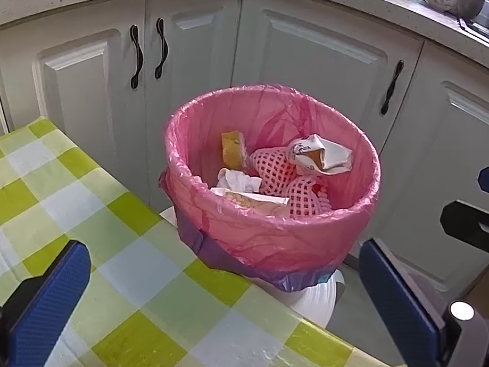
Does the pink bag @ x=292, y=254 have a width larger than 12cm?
Yes.
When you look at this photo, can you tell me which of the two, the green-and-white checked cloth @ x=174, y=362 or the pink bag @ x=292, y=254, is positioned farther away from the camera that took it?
The pink bag.
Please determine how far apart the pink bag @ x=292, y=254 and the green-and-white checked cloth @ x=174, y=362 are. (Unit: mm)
143mm.
